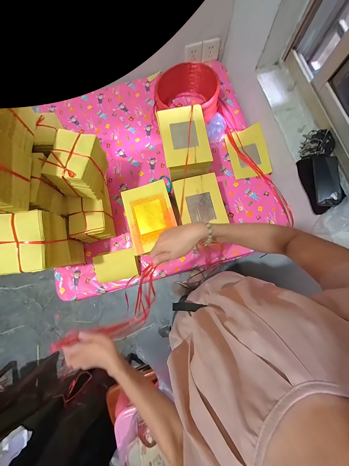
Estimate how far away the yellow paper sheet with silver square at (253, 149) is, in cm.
74.7
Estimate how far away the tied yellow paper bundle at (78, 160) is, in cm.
55.1
